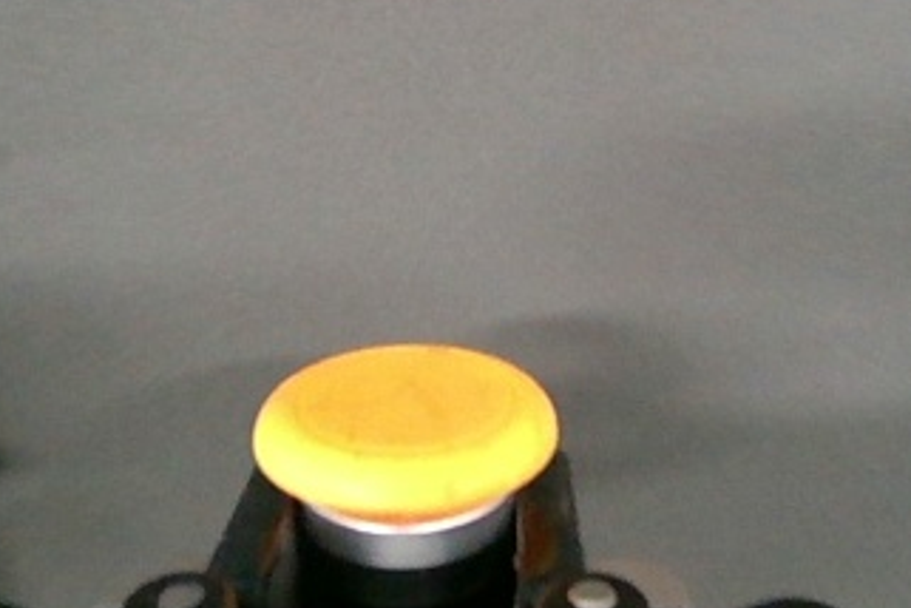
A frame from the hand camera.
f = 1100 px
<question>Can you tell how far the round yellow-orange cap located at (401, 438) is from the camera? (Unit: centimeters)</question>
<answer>13.9 centimeters</answer>
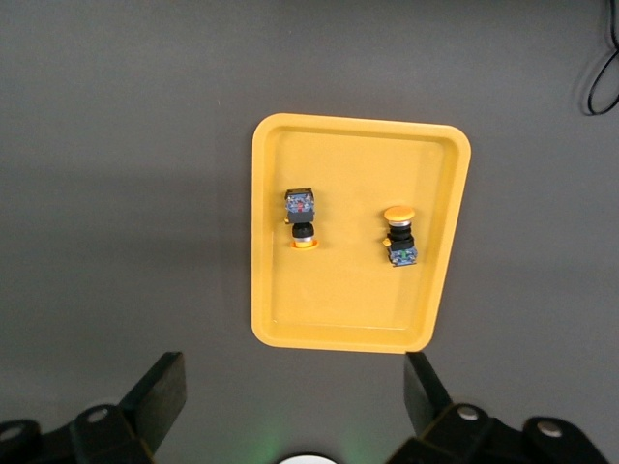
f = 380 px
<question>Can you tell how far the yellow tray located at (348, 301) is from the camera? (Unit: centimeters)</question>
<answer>56.0 centimeters</answer>
